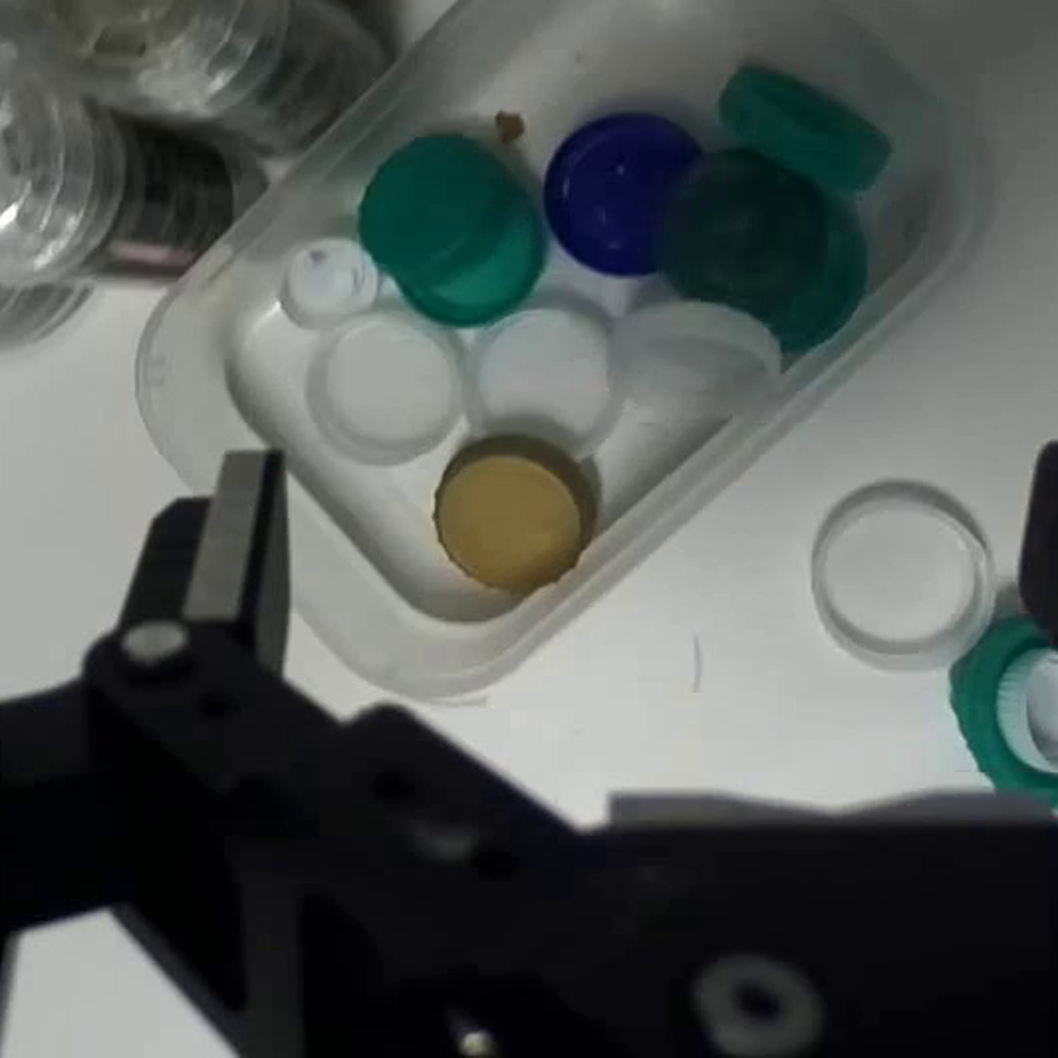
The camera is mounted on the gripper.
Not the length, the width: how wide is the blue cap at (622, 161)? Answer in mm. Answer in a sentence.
Measured across, the blue cap at (622, 161) comes to 30 millimetres.
